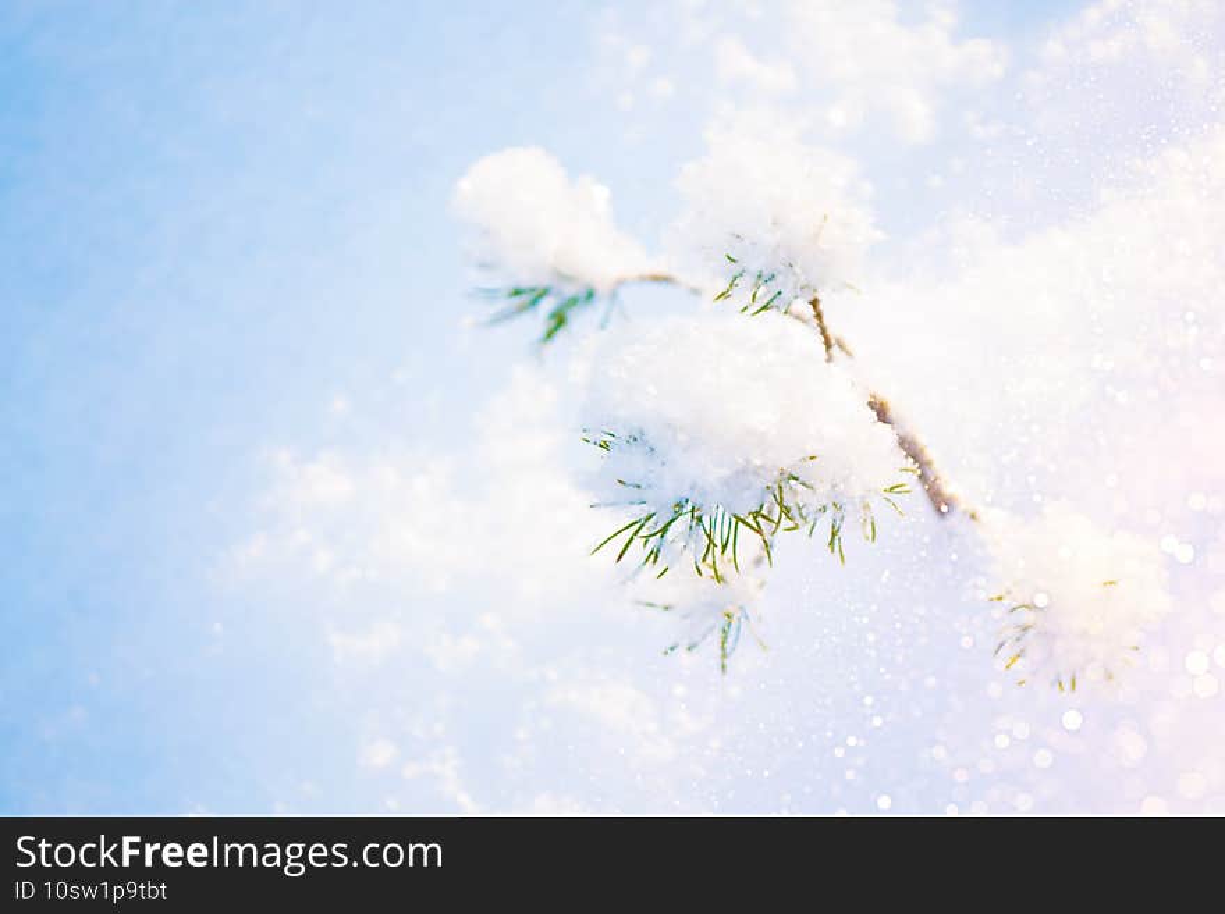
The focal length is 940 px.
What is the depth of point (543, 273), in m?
0.386
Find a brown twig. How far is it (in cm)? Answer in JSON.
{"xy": [922, 462], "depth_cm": 39.9}
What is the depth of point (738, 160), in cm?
34.9
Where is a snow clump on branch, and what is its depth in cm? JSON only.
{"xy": [732, 440], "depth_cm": 28.9}
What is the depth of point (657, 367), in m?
0.298
